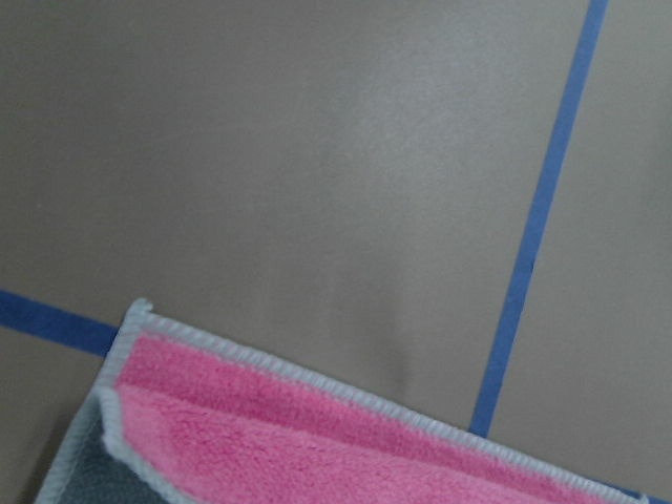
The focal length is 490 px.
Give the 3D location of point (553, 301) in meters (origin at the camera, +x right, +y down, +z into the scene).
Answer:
(0.098, 0.022, 0.220)

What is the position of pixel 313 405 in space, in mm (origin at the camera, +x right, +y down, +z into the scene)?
(-8, 56, 180)

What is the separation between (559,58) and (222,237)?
17.5 centimetres

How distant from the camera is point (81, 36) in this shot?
160 millimetres

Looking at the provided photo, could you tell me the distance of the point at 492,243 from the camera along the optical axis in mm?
210

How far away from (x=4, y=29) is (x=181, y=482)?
155mm

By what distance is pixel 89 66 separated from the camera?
0.161m

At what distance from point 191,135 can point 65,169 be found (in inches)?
1.64

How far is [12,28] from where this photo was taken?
6.05 inches

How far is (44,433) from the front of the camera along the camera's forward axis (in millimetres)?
153

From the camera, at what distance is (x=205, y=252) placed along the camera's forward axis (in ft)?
0.562

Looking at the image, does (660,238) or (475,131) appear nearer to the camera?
(475,131)

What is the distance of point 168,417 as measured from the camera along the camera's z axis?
0.163 metres

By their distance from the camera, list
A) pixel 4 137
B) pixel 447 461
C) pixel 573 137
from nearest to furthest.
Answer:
pixel 4 137
pixel 447 461
pixel 573 137

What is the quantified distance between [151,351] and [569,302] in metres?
0.179

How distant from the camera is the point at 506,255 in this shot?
0.696ft

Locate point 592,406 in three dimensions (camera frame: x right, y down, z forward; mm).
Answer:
(119, 71, 225)

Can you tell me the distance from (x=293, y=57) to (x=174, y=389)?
0.127 metres

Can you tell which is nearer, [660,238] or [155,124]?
[155,124]

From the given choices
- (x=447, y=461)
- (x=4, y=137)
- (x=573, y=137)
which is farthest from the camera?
(x=573, y=137)

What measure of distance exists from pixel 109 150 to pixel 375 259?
0.336ft

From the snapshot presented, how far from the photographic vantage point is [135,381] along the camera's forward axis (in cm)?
16.1

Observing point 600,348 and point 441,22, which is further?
point 600,348
